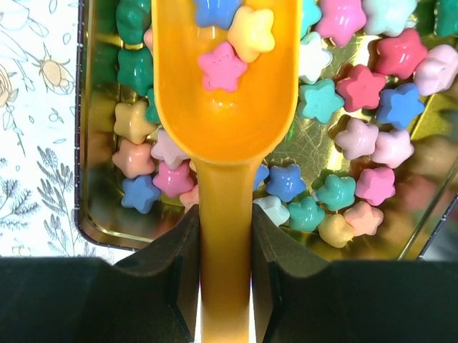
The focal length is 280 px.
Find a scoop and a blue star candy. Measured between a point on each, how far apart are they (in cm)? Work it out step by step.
Scoop: pixel (226, 131), depth ≈ 12.7 cm
Blue star candy: pixel (401, 103), depth ≈ 14.5 cm
Offset in the image plane ≈ 9.3 cm
Depth offset = 14.5 - 12.7 = 1.8 cm
Total distance = √(offset in the image plane² + depth offset²) = √(9.3² + 1.8²) = 9.5 cm
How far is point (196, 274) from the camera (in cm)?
11.3
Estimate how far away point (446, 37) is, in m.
0.14
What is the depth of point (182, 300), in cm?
8.1
